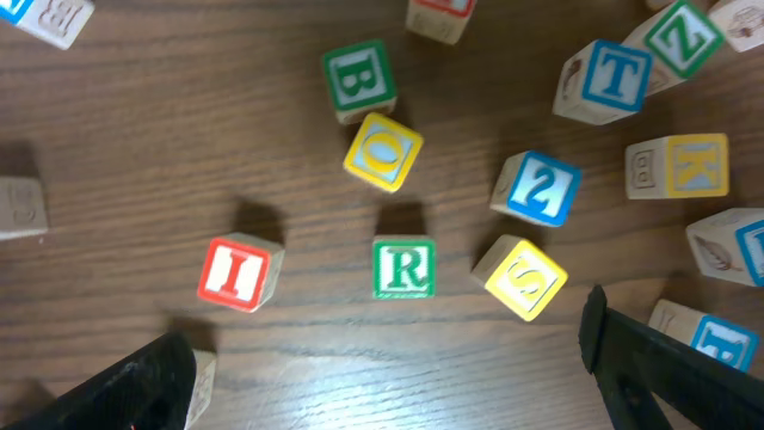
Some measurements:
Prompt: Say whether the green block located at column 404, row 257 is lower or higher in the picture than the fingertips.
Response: Higher.

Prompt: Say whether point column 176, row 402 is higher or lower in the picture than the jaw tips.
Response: Lower.

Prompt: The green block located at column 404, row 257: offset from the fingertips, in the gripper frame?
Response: Right by 12 millimetres, down by 25 millimetres and forward by 88 millimetres.

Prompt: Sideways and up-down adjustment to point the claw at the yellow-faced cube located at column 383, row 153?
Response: Right by 2 millimetres and up by 21 millimetres.

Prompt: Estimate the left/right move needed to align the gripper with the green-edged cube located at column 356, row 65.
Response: Left by 11 millimetres.

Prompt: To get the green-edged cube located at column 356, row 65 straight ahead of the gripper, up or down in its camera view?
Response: Up.

